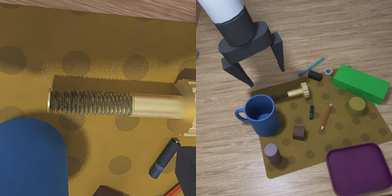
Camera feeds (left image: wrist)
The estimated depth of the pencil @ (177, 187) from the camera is 11 inches.
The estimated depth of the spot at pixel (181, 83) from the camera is 9 inches.
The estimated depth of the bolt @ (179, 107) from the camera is 8 inches.
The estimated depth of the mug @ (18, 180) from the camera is 6 inches.
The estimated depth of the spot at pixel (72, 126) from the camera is 9 inches.
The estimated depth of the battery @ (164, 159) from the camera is 10 inches.
